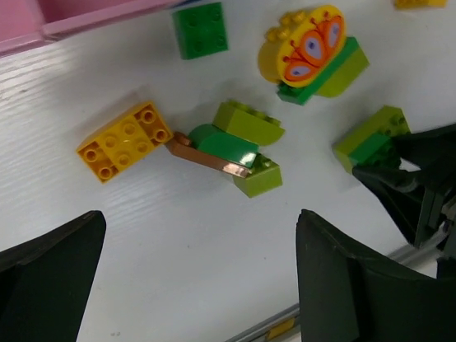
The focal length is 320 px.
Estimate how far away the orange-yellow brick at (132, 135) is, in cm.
22.9
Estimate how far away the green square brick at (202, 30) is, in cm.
22.0
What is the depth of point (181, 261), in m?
0.31
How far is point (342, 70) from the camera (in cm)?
25.1
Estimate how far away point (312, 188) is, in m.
0.32
